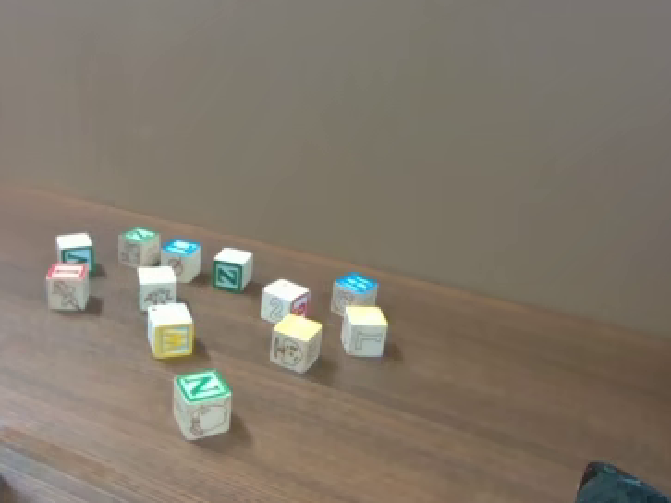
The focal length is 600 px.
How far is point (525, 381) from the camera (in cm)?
47.2
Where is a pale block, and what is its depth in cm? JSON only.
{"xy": [285, 296], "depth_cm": 51.0}
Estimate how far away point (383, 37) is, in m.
0.566
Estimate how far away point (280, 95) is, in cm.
62.4
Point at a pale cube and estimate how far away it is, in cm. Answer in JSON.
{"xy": [170, 320], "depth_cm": 45.2}
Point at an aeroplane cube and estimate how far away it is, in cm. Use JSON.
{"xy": [200, 389], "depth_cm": 37.9}
